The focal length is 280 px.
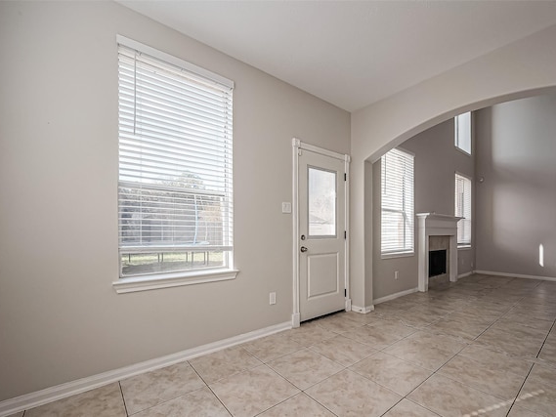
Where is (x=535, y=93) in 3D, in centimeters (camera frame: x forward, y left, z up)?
(244, -234, 104)

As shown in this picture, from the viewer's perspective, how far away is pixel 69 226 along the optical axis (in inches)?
79.7

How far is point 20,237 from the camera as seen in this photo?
1876 millimetres

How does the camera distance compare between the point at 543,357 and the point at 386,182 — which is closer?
the point at 543,357

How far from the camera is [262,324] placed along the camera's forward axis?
9.95 feet

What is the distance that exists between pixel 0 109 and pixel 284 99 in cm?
242

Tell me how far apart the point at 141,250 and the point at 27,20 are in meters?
1.70

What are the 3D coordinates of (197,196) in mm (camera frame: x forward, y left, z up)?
(2660, 740, 109)

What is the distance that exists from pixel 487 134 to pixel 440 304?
5.38 meters

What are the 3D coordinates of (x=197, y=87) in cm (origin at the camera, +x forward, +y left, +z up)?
(267, 74, 113)

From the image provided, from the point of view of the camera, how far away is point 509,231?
21.8 feet

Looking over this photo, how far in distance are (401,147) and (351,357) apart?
11.5 ft

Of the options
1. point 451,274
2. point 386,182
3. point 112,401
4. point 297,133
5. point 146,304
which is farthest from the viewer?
point 451,274

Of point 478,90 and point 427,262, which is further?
point 427,262

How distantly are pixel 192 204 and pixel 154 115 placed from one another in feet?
2.68

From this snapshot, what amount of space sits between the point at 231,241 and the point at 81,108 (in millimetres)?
1594

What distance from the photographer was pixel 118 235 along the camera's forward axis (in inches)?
87.3

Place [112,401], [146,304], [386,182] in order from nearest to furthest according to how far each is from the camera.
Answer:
1. [112,401]
2. [146,304]
3. [386,182]

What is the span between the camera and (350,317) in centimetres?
361

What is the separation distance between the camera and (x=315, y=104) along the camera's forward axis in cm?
362

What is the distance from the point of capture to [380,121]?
3652mm

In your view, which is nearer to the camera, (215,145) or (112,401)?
(112,401)

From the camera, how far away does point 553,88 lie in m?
2.31
